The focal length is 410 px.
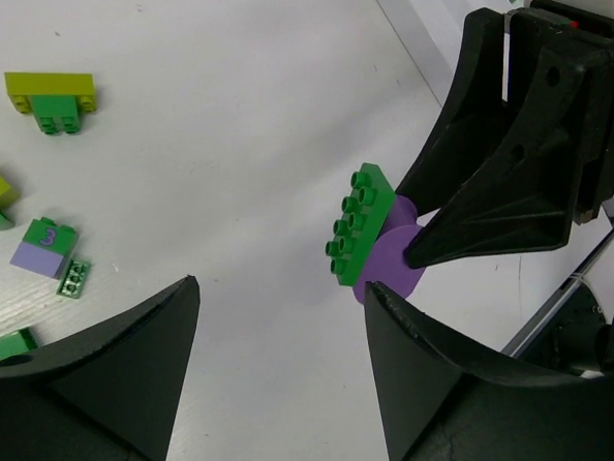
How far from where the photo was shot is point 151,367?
0.328ft

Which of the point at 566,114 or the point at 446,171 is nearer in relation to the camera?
the point at 566,114

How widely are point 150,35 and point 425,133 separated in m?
0.343

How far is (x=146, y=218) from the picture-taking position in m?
0.371

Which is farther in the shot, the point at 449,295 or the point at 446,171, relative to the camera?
the point at 449,295

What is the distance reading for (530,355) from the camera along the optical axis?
536 mm

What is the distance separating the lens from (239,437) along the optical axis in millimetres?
375

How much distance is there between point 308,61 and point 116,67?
0.686 feet

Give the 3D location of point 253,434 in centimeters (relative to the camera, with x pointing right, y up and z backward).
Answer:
(-5.1, -19.6, -38.2)

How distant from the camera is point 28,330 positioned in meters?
0.318

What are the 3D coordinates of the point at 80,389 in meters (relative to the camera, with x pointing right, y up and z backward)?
(-0.038, -0.027, -0.066)

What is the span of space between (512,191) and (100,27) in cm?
38.9

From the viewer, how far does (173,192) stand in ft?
1.263

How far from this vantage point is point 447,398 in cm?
7.2

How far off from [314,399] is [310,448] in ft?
0.155

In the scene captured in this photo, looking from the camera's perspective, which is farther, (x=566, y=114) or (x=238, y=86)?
(x=238, y=86)

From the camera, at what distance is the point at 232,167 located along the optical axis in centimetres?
41.3

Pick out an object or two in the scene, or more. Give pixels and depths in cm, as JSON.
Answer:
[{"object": "green brick", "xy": [360, 229], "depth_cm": 21.0}]
